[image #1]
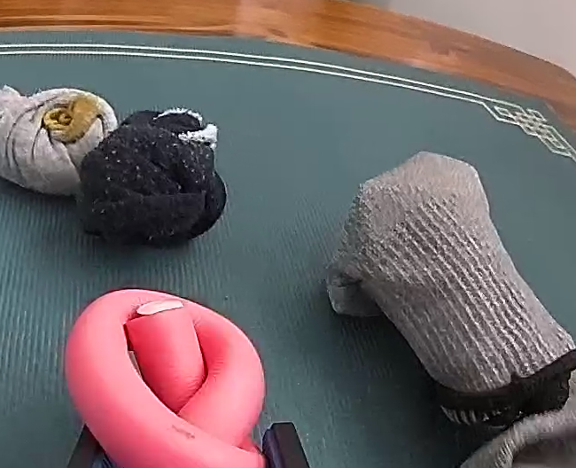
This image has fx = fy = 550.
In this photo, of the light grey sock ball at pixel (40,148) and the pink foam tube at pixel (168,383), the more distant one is the light grey sock ball.
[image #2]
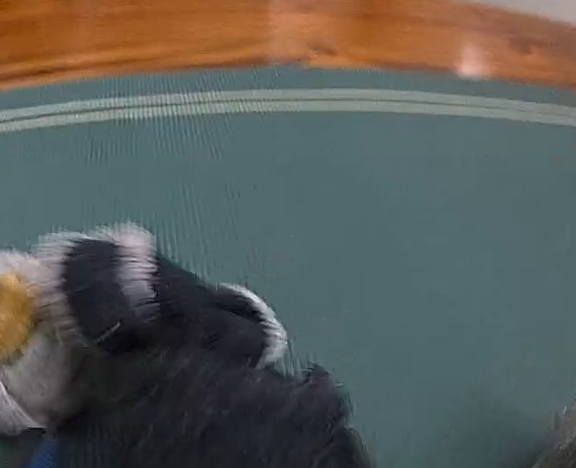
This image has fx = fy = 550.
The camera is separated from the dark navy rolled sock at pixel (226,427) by 90 millimeters.
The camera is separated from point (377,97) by 265 millimeters.
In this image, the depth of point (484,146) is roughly 247 millimeters.
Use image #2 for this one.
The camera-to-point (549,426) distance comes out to 138 millimeters.
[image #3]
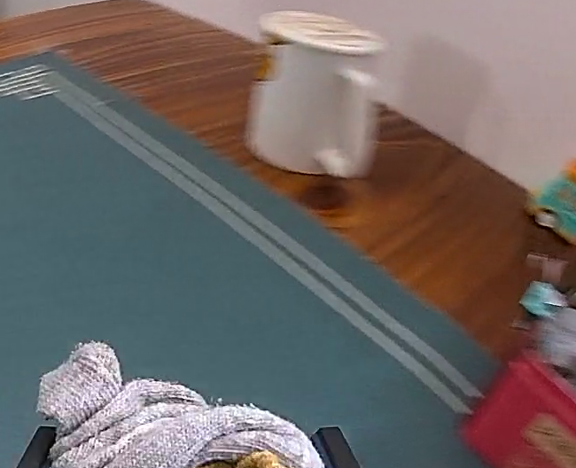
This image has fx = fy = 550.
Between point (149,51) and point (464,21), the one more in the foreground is point (464,21).
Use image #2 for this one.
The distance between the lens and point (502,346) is 158 millimeters.
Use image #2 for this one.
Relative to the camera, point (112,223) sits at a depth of 173 millimeters.
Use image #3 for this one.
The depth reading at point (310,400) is 240 millimeters.
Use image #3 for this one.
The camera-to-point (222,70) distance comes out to 540 millimeters.
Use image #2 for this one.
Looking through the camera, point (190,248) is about 169 millimeters away.
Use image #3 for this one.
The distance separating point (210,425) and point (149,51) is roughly 532 millimeters.
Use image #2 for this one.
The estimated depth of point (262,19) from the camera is 334 millimeters.
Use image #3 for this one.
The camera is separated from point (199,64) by 545 millimeters.
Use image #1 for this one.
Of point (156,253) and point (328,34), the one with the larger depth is point (328,34).
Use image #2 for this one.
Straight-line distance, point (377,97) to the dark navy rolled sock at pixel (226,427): 209 millimeters.
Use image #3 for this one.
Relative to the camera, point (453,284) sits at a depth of 332 millimeters.
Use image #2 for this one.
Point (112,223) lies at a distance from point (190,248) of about 29 millimeters.
